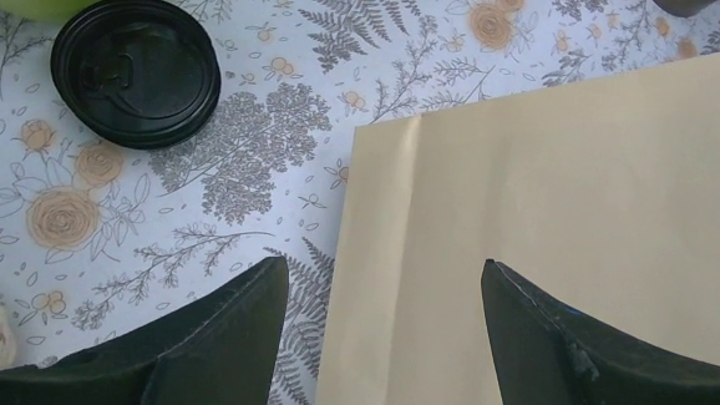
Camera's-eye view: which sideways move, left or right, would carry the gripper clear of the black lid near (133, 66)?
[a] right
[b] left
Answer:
[a]
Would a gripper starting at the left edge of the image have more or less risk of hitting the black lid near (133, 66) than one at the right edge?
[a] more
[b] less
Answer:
[a]
